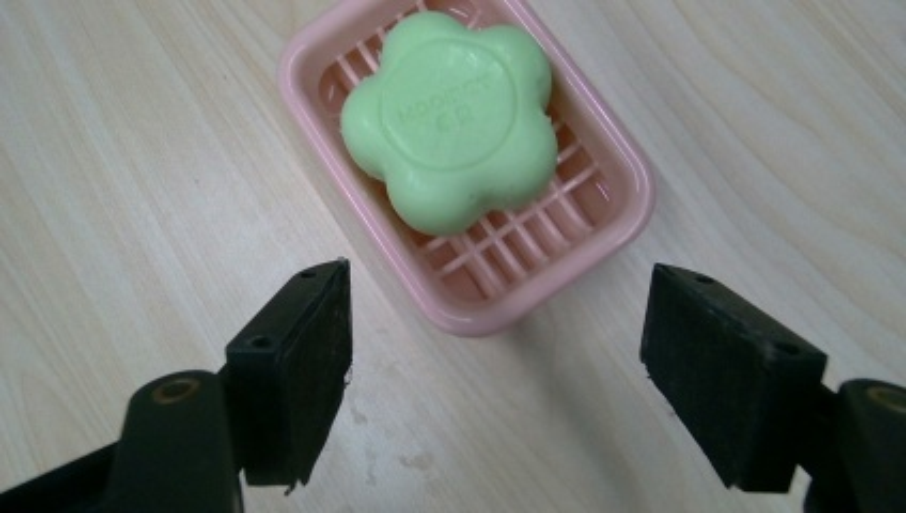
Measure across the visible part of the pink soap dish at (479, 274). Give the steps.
True size ≈ 8.3 cm
Edge pixels: (357, 210), (571, 61)
Size in the image = √((571 - 357)² + (210 - 61)²) = 261 px
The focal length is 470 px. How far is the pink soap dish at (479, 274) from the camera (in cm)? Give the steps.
Distance = focal length · true size / size in the image = 470 · 8.3 / 261 = 14.9 cm
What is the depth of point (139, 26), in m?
0.201
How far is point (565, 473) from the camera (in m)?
0.166
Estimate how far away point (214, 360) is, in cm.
18.2
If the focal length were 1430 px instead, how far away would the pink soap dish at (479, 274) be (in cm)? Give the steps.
Distance = focal length · true size / size in the image = 1430 · 8.3 / 261 = 45.5 cm
